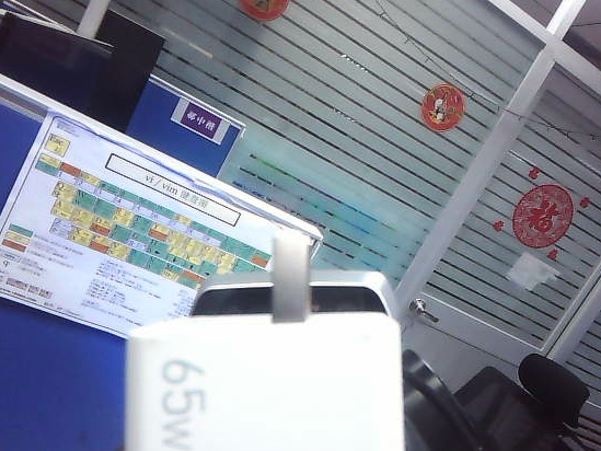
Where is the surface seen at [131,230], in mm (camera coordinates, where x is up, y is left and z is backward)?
(-4, 147, -444)

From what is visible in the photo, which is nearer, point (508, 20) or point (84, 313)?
point (84, 313)

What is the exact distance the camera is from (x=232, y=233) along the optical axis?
46.2 cm

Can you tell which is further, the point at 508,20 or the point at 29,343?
the point at 508,20

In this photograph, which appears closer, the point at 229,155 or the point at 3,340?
the point at 3,340

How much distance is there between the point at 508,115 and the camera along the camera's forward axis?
3.673 ft

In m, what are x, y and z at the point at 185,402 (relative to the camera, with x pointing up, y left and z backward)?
(-0.024, 0.015, -0.068)

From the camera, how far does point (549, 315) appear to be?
130.1 centimetres

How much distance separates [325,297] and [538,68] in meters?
1.102

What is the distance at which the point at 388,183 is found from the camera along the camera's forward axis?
115.4 centimetres

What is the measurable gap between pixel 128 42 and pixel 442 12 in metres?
0.644

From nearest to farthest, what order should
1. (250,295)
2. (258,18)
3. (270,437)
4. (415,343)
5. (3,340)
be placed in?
(270,437), (250,295), (3,340), (258,18), (415,343)

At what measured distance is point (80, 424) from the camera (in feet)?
1.586

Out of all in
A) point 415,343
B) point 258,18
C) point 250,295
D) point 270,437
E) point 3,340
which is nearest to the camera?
point 270,437

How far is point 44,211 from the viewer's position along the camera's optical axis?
425 millimetres

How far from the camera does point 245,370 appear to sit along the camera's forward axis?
68mm

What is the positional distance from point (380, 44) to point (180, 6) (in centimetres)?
41.9

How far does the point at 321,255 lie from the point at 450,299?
36.2 centimetres

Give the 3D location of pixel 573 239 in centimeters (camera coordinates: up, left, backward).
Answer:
(-3.5, -69.3, -123.3)

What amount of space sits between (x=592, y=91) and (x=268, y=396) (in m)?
1.243

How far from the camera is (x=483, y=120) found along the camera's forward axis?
1121mm

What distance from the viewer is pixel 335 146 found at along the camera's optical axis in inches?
44.20

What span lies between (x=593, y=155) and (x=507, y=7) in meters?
0.422
